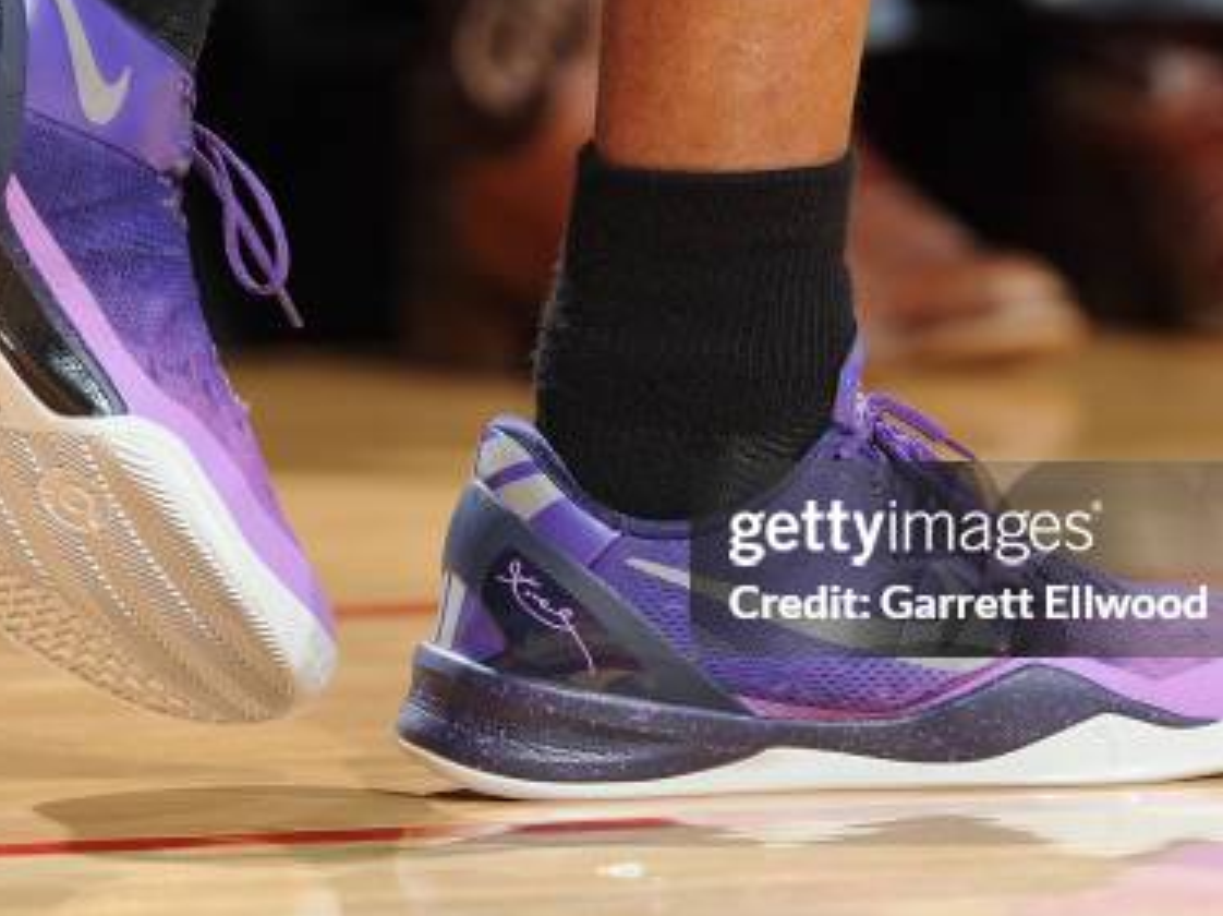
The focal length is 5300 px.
- the black crew sock at (694, 332) z-depth (metres): 1.74
- point (1051, 672) / the purple basketball shoe at (819, 672) distance (metres): 0.08
- distance from camera to the purple basketball shoe at (819, 672) (metres): 1.73
- the white rubber outsole at (1015, 767) z-depth (metres): 1.73
- the purple shoelace at (240, 220) depth from viewpoint (metres): 1.83
- range to point (1051, 672) (metres): 1.74
